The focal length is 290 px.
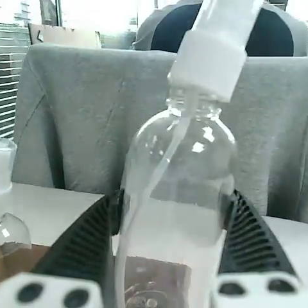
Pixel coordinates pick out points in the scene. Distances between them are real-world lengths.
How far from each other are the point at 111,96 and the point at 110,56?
5.4 cm

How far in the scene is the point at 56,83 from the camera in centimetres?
42.3

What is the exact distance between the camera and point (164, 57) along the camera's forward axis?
361mm

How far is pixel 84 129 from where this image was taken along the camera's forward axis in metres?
0.44

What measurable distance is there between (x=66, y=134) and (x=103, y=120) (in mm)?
66

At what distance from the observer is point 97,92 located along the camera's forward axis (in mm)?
411

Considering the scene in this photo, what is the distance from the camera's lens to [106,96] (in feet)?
1.35

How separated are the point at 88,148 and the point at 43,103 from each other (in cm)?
9.3

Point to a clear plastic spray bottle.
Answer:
(180, 192)

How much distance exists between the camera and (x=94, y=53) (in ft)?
1.28

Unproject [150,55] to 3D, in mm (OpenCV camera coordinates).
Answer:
(-4, -125, 366)

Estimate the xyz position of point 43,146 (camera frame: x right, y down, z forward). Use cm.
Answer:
(-16.8, -1.1, 45.4)

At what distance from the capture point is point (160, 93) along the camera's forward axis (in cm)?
37.8

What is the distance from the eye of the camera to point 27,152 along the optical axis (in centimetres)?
45.9

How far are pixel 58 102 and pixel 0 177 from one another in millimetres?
286
